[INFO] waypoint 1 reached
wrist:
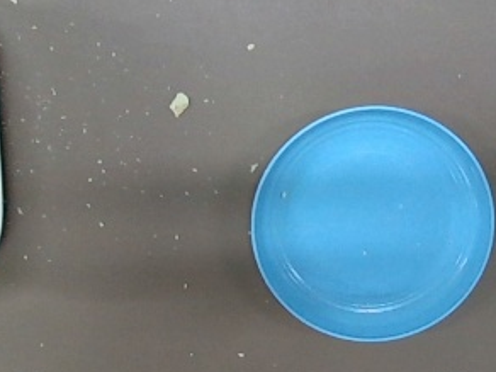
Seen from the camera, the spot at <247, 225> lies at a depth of 56.5 centimeters.
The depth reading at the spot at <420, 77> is 52.9 centimeters.
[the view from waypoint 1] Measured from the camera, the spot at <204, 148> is 55.3 centimeters away.
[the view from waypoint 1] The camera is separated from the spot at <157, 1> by 52.9 centimeters.
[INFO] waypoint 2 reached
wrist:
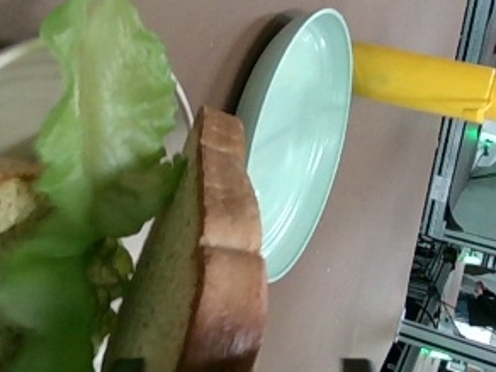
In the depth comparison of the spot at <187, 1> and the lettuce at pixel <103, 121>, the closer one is the lettuce at pixel <103, 121>.
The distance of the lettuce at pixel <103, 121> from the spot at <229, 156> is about 5.1 centimeters.
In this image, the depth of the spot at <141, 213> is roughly 21.1 centimeters.
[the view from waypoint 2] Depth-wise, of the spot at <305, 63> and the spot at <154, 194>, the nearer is the spot at <154, 194>.
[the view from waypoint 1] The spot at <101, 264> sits 58.0 centimeters from the camera.
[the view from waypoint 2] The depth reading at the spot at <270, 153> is 48.1 centimeters.
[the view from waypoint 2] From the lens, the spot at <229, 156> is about 18.6 centimeters away.
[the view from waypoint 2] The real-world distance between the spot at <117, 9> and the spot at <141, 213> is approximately 6.6 centimeters.
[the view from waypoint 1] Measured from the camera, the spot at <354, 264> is 56.2 centimeters away.
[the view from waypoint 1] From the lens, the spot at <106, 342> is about 59.6 centimeters away.
